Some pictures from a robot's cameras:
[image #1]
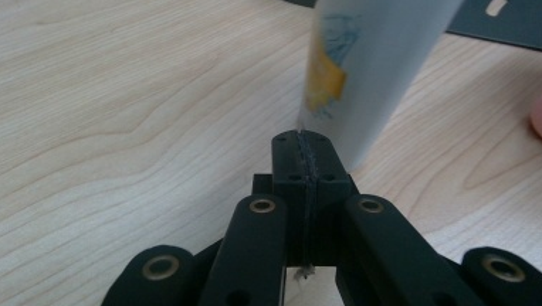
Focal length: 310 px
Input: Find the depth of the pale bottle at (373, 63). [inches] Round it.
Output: 3
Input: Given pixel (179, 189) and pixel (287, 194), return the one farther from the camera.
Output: pixel (179, 189)
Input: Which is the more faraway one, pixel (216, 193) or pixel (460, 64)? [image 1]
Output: pixel (460, 64)
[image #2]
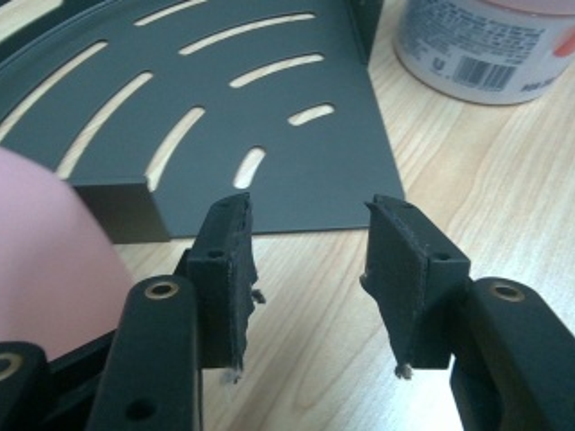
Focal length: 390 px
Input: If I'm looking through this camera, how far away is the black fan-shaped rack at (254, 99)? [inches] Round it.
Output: 8
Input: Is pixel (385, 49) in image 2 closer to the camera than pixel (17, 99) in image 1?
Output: No.
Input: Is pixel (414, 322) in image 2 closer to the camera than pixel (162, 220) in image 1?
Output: Yes.
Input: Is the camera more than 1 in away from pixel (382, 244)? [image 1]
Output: Yes.
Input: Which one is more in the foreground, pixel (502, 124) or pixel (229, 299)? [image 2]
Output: pixel (229, 299)
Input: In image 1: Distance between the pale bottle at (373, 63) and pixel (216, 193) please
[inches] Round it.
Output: 4
